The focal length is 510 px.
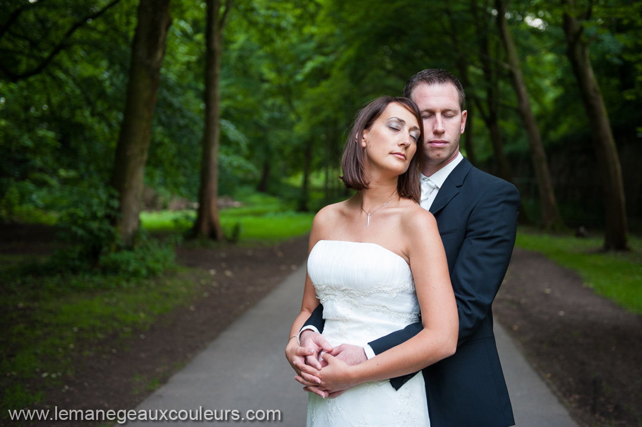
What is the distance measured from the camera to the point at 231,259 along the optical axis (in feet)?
44.1

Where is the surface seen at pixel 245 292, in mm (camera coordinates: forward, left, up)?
(9789, 1444, -1518)

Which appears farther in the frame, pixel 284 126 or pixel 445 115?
pixel 284 126

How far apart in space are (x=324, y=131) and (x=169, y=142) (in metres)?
16.5

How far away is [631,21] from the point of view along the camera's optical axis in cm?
973

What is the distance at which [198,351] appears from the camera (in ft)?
20.2

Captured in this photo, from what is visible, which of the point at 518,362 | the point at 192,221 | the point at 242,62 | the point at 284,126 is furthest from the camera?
the point at 284,126

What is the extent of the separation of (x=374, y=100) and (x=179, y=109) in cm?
1191

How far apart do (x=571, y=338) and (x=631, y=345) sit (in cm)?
67

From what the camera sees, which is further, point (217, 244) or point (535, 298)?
point (217, 244)

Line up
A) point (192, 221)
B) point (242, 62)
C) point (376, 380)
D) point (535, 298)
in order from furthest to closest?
point (242, 62) → point (192, 221) → point (535, 298) → point (376, 380)

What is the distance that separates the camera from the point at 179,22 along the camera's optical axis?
15.4 m

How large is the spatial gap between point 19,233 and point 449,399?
59.5ft

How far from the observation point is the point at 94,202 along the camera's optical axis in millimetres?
9164

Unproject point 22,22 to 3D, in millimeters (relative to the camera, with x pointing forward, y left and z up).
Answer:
(10156, 5938, 3813)

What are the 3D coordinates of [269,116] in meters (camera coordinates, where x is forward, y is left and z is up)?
(32.34, 3.26, 6.18)

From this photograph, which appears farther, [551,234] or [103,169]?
[551,234]

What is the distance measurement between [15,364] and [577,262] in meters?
12.2

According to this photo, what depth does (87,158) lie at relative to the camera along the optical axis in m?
13.6

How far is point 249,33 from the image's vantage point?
19984mm

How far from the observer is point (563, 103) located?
24484mm

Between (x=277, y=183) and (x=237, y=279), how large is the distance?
3879 centimetres

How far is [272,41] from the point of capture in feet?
58.8
